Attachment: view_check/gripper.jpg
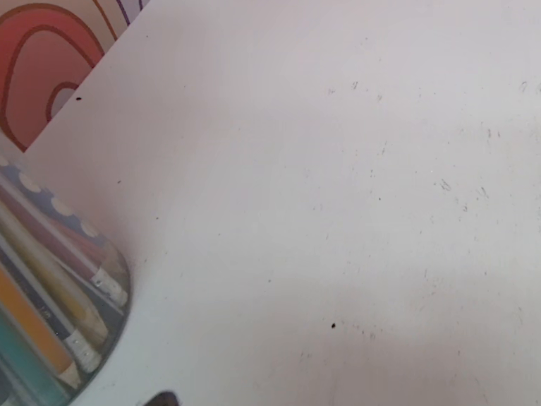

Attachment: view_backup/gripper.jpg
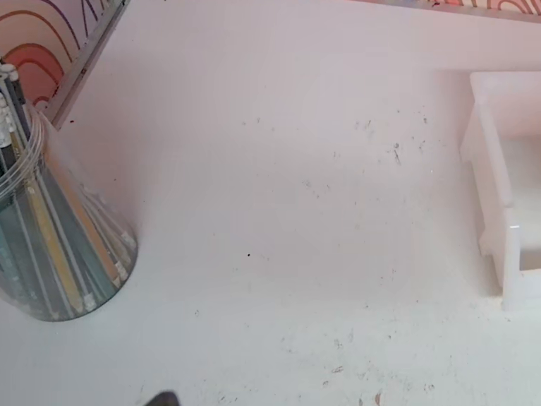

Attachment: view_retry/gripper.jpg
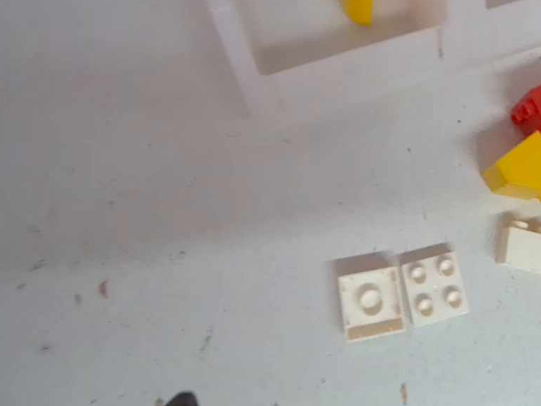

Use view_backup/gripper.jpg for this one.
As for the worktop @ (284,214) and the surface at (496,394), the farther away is the worktop @ (284,214).
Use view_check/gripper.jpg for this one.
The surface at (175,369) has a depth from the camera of 205 mm.
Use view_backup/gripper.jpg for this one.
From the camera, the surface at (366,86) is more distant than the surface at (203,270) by 70 mm.
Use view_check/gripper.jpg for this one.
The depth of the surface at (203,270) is 226 mm.
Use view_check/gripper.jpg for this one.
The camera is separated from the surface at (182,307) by 220 mm.
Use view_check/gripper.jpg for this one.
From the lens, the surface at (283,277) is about 212 mm away.
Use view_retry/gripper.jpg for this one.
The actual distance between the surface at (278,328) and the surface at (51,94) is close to 176 mm.
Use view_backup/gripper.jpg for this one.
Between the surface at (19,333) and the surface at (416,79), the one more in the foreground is the surface at (19,333).
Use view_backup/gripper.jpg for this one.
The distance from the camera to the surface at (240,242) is 423 mm.
